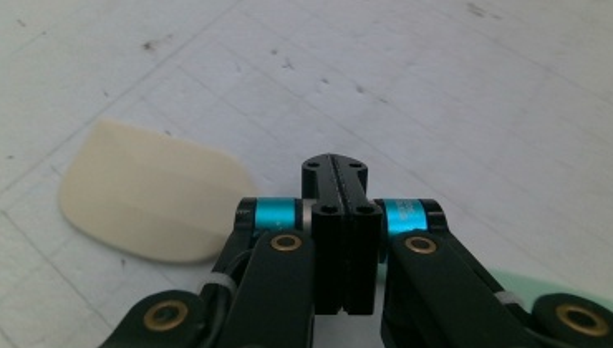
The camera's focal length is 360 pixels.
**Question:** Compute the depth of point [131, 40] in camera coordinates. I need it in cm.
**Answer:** About 14.8 cm from the camera.

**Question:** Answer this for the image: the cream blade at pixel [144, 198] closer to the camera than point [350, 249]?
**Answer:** No.

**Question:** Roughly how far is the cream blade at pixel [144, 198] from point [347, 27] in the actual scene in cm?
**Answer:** Close to 10.9 cm.

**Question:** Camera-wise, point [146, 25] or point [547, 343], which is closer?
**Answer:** It's point [547, 343].

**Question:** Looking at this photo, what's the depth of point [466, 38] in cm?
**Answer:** Depth: 15.8 cm.

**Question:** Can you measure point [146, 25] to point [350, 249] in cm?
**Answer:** 13.7 cm

